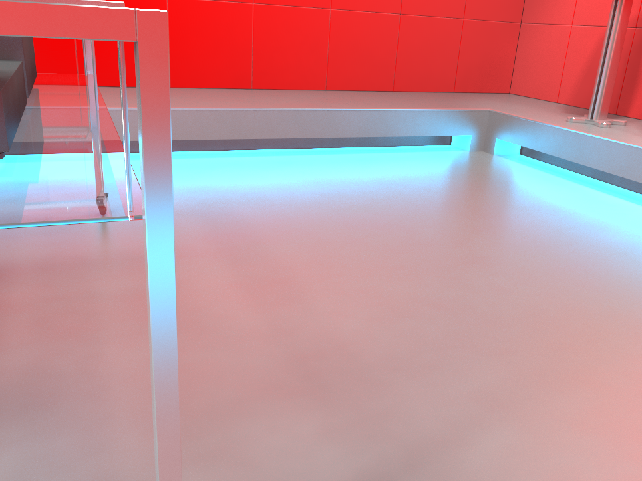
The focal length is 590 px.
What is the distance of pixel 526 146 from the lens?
3184mm

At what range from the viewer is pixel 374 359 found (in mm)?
1269

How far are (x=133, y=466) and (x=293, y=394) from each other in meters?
0.32

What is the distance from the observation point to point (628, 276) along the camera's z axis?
1.79 meters

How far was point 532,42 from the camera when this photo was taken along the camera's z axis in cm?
416

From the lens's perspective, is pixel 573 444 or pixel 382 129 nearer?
pixel 573 444

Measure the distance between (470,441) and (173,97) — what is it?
2.59 m

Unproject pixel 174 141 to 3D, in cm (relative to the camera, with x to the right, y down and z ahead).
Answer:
(-75, -51, 303)

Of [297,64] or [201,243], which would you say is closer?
[201,243]

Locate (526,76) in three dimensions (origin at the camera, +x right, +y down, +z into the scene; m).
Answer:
(1.49, -1.18, 4.24)

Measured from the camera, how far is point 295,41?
12.1 feet

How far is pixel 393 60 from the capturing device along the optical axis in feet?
13.0

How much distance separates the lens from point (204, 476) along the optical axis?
920mm

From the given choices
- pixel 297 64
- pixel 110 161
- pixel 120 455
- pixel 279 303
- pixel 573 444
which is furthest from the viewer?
pixel 297 64

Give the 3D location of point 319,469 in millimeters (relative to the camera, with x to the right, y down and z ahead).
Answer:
(-3, 368, 948)

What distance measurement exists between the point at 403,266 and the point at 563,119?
1974mm

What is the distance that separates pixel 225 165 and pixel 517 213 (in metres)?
1.36

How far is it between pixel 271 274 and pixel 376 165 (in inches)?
59.0

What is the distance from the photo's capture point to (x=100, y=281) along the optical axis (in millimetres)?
1554

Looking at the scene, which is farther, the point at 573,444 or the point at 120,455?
the point at 573,444

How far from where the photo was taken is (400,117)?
3.24 metres

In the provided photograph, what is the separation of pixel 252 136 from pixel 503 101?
1.84 m

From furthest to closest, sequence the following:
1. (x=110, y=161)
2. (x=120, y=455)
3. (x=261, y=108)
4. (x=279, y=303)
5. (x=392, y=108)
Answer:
(x=392, y=108) > (x=261, y=108) > (x=279, y=303) > (x=120, y=455) > (x=110, y=161)
